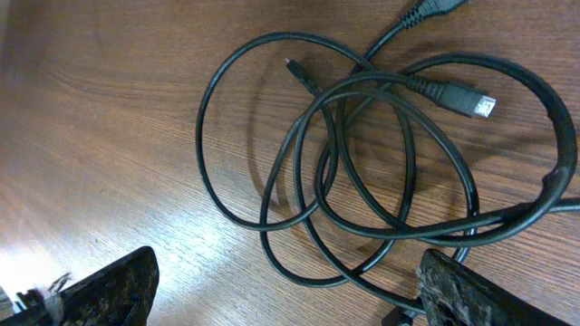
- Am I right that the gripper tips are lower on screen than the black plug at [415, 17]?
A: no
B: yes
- B
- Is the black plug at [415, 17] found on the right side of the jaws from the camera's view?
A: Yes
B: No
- A
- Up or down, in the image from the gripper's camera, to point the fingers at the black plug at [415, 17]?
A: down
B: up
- B
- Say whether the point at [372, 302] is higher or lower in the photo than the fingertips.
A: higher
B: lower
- B
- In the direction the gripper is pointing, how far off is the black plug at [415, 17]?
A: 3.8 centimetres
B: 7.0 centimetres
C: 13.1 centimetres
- C
